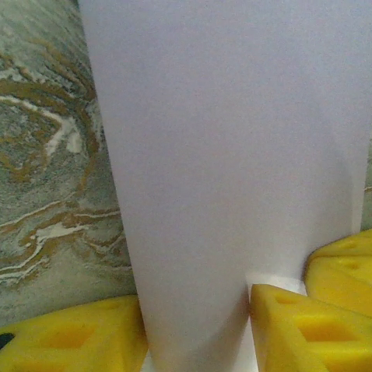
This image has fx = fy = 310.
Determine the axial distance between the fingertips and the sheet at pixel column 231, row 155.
0.006 m
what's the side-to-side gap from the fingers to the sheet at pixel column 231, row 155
right by 0.010 m
